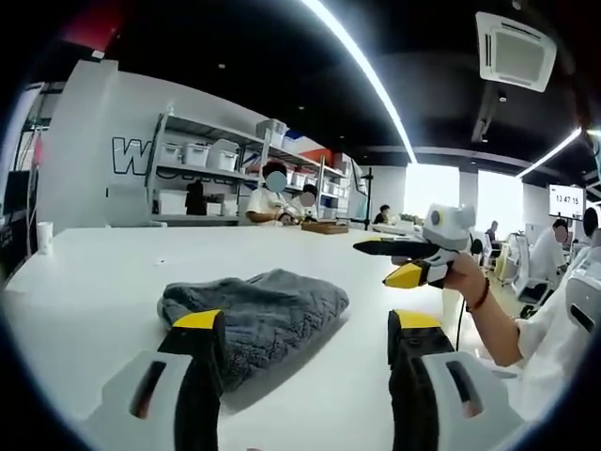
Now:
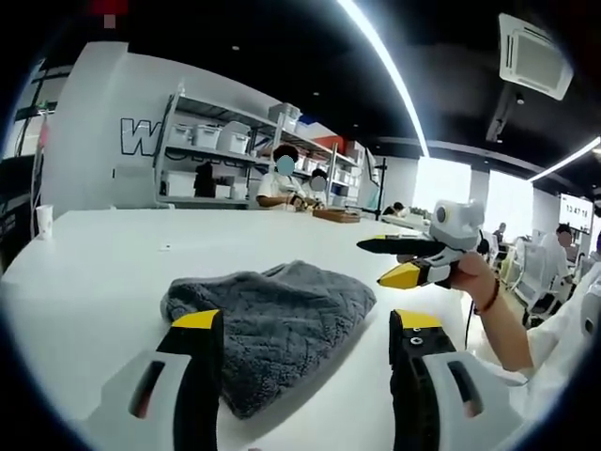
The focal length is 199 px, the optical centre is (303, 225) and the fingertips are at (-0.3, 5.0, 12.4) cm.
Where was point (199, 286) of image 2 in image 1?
[189, 289]
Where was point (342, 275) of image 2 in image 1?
[317, 280]
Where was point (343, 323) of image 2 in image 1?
[310, 318]
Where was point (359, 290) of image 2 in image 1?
[330, 292]
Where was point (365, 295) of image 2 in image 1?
[337, 296]
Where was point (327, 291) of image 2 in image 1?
[299, 292]
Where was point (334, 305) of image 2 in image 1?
[304, 304]
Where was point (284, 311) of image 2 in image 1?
[259, 308]
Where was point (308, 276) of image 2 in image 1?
[285, 281]
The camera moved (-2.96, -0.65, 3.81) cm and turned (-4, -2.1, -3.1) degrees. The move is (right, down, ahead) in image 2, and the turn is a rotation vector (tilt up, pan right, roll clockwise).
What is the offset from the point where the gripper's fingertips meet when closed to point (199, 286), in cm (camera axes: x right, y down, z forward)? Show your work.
Match in image 1: (189, 289)
Lens distortion: too large to triangulate
Depth ≈ 17.6 cm
Right of the camera ≈ -10.6 cm
Down from the camera ≈ 6.3 cm
Offset = (right, down, depth) − fingertips = (-10.6, 6.3, 17.6) − (-0.3, 5.0, 12.4) = (-10.3, 1.3, 5.2) cm
Between the fingers? no
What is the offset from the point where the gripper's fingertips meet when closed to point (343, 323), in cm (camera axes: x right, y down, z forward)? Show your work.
Match in image 1: (310, 318)
Lens distortion: too large to triangulate
Depth ≈ 18.3 cm
Right of the camera ≈ 4.0 cm
Down from the camera ≈ 10.1 cm
Offset = (right, down, depth) − fingertips = (4.0, 10.1, 18.3) − (-0.3, 5.0, 12.4) = (4.3, 5.1, 5.9) cm
Between the fingers? no
